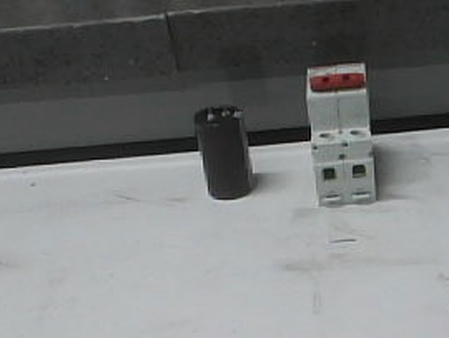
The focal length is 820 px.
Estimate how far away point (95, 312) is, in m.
0.42
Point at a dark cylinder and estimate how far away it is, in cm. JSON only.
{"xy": [223, 154], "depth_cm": 49.1}
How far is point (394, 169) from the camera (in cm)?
52.3
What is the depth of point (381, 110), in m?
0.57
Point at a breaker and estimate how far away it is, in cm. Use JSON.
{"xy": [343, 135], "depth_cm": 46.9}
